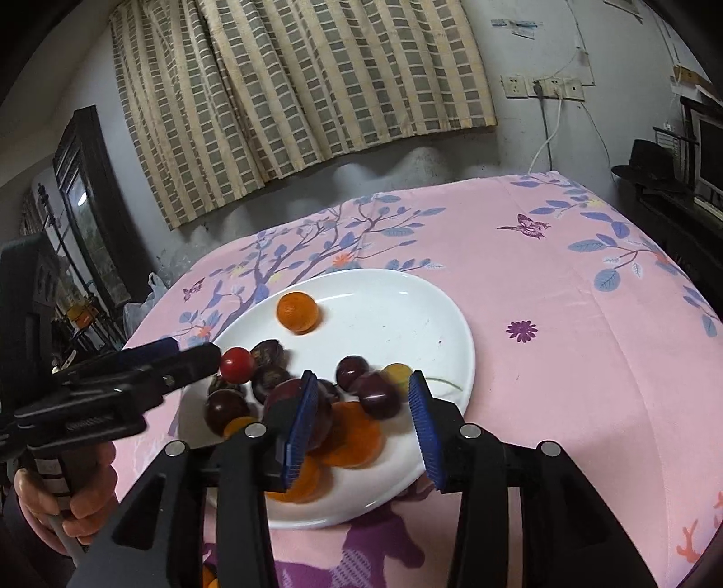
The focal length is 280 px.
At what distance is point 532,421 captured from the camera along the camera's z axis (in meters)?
0.141

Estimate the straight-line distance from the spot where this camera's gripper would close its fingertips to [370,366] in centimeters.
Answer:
9.7

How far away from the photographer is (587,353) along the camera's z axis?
0.510ft

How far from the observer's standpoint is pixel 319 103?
0.752 metres

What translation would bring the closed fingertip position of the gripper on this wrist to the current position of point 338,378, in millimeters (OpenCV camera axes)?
(-19, 15, 71)

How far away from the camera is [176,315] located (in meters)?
0.443

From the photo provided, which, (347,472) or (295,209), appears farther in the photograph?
(295,209)

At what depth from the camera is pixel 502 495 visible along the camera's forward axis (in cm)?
5.1

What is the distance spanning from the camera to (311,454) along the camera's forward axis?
0.140 meters

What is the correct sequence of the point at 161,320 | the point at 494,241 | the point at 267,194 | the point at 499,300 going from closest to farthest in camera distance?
the point at 499,300 < the point at 494,241 < the point at 161,320 < the point at 267,194

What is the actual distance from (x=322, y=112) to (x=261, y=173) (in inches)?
11.74

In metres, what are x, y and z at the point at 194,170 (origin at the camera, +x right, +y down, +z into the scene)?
(-0.708, -0.577, 0.910)

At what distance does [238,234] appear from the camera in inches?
44.96

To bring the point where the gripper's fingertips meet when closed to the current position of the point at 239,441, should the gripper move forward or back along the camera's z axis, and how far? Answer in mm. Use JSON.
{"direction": "back", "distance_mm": 60}

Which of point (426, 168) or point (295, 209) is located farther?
point (295, 209)

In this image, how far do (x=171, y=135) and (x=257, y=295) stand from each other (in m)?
1.031

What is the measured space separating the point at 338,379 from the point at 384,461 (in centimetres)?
7.0

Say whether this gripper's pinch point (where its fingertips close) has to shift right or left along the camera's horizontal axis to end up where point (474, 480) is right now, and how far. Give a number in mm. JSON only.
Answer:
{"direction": "right", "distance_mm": 28}

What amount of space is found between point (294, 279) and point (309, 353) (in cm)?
15.9

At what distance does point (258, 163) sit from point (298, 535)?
97.3 centimetres

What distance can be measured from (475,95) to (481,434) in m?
0.885

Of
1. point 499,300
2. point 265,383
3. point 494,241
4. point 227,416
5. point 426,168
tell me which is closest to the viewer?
point 227,416

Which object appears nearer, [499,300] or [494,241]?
[499,300]

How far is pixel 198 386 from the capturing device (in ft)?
0.760

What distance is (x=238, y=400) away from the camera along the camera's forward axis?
19.5 cm

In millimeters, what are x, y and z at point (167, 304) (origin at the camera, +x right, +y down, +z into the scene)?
(-423, -8, 496)

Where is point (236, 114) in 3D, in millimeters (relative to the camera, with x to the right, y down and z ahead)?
(-419, -638, 681)
